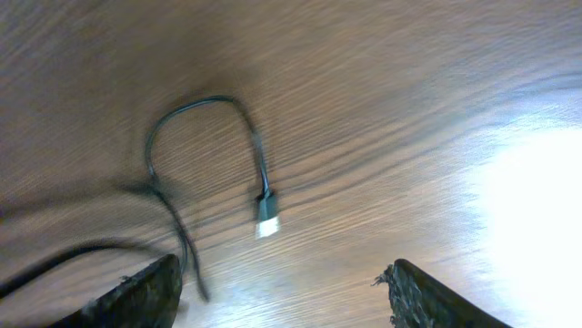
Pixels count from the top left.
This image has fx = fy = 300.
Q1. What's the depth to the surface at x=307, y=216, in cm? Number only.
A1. 19.9

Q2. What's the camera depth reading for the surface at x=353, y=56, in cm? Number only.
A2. 16.2

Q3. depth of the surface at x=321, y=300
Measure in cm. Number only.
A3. 22.0

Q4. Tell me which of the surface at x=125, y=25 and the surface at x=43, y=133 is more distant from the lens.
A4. surface at x=43, y=133

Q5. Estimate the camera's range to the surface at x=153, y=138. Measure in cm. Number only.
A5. 20.2

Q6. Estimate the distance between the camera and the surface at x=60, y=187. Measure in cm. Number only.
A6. 23.3

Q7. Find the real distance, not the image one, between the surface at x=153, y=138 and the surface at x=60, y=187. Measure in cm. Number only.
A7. 10.1

